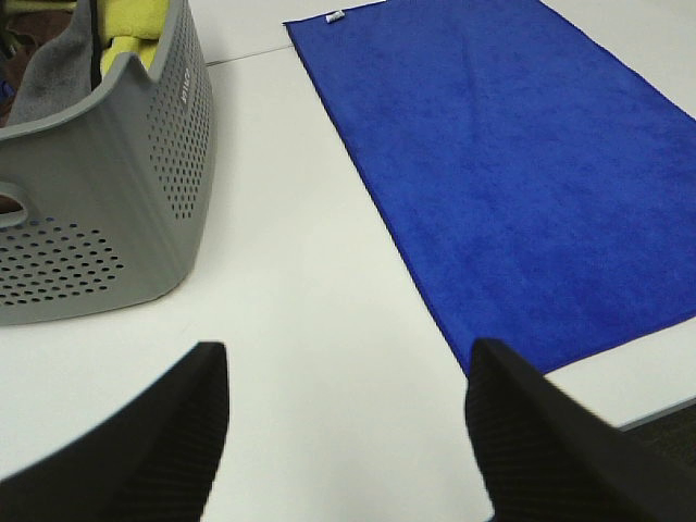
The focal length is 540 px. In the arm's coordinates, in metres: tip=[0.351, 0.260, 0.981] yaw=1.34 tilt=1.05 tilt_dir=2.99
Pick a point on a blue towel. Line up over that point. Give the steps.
Blue towel: pixel (527, 169)
Spot straight below the gripper: below the picture
Error right in the picture ≈ 0.145 m
Error up in the picture ≈ 0.326 m
Picture right, in the arm's axes = (cos(yaw), sin(yaw)) = (cos(1.34), sin(1.34)) = (0.229, 0.973)
Picture up, in the arm's axes = (-sin(yaw), cos(yaw)) = (-0.973, 0.229)
Move = error right · picture right + error up · picture up = 0.145 · (0.229, 0.973) + 0.326 · (-0.973, 0.229) = (-0.284, 0.216) m
Target = tip + move = (0.351, 0.260) + (-0.284, 0.216) = (0.067, 0.476) m
Distance to move = √((-0.284)² + 0.216²) = 0.357 m
Lined up before moving (within 0.02 m)? 0.357 ≥ 0.02, so no
